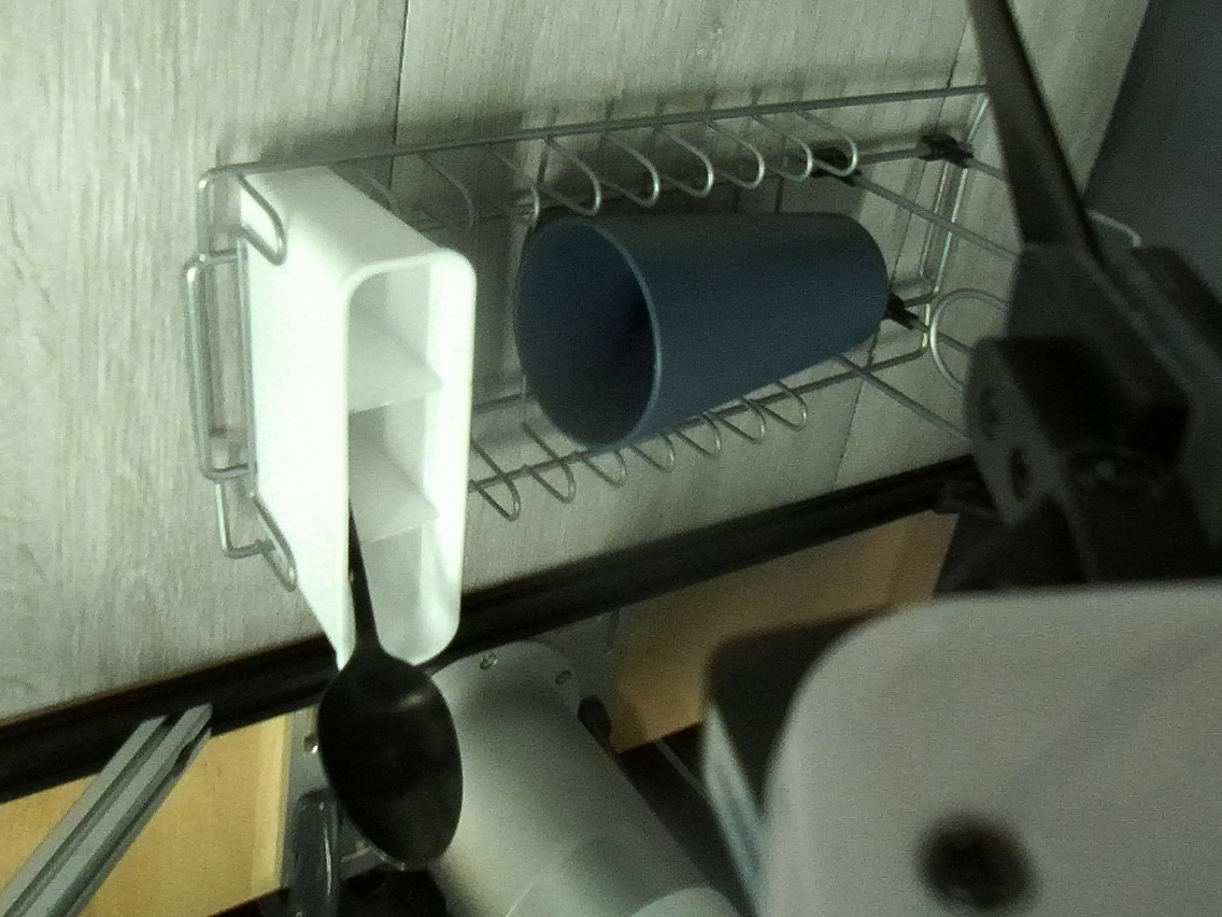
> Give me a length estimate for the dark blue cup. [mm] Roughly is fine. Just the number.
158
> I'd like to know which is nearer the camera: the dark blue cup or the dark spoon.
dark spoon
> How wide does the dark blue cup measure, in mm? Roughly is fine. Just the number.
78
